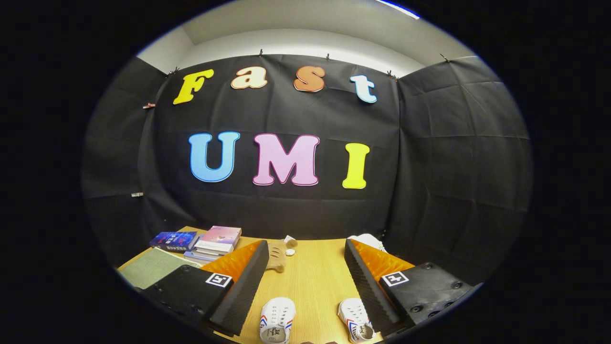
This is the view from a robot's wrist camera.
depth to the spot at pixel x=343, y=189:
88 cm.
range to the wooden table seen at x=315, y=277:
46 cm.
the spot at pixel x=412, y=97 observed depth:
76 cm.
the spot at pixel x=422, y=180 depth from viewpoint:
76 cm.
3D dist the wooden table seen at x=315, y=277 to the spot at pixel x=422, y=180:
82 cm.
